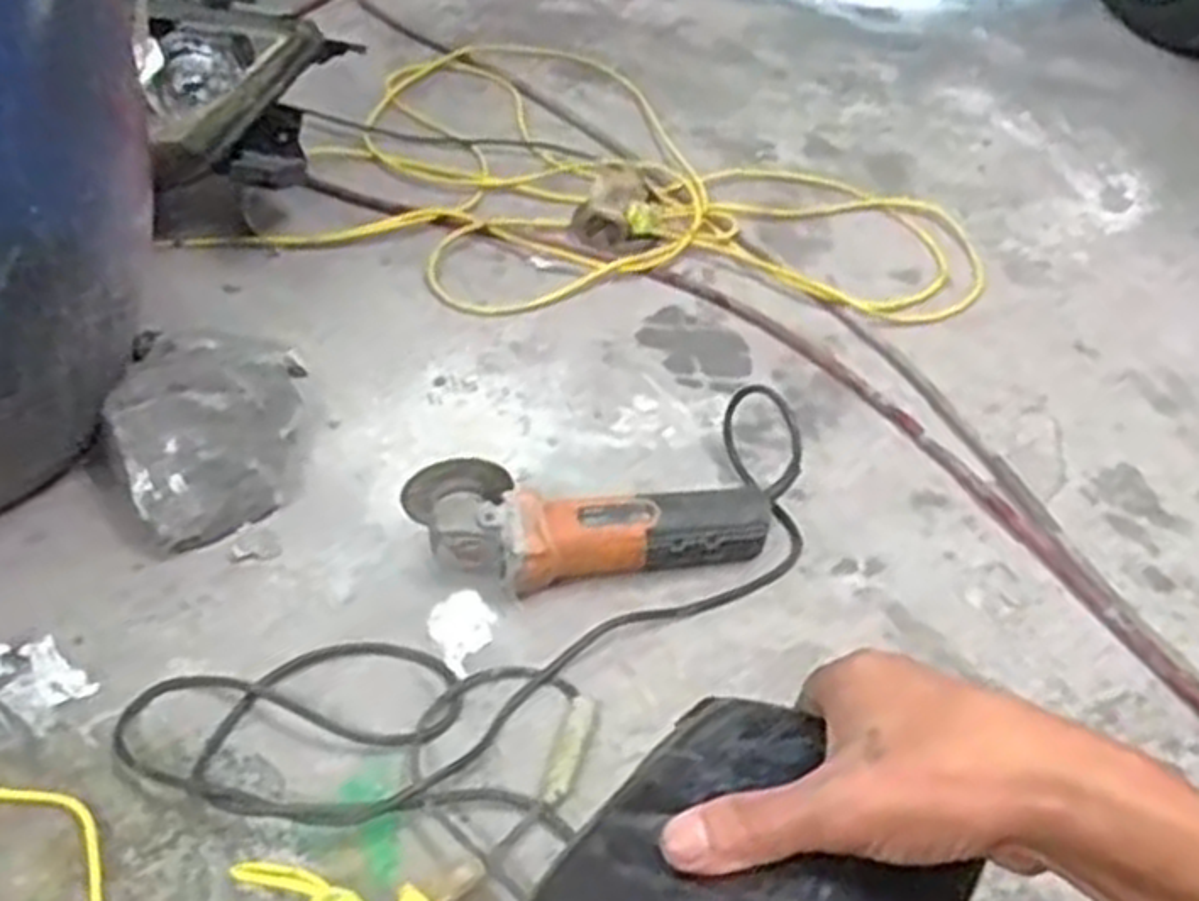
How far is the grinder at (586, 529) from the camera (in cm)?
96.9
